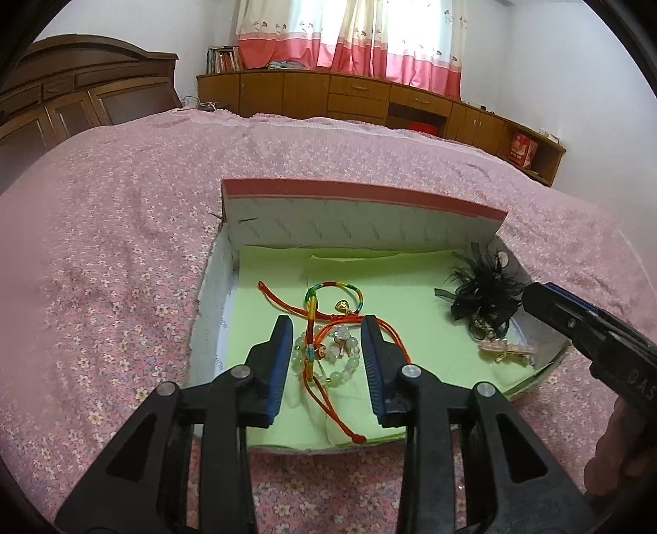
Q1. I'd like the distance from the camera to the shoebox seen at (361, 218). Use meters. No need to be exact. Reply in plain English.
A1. Seen from the camera, the shoebox seen at (361, 218) lies at a depth of 0.20 m.

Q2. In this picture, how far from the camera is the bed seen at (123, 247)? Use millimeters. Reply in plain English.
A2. The bed seen at (123, 247) appears at a camera distance of 219 mm.

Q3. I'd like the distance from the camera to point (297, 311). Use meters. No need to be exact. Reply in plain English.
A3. From the lens, point (297, 311) is about 0.19 m away.

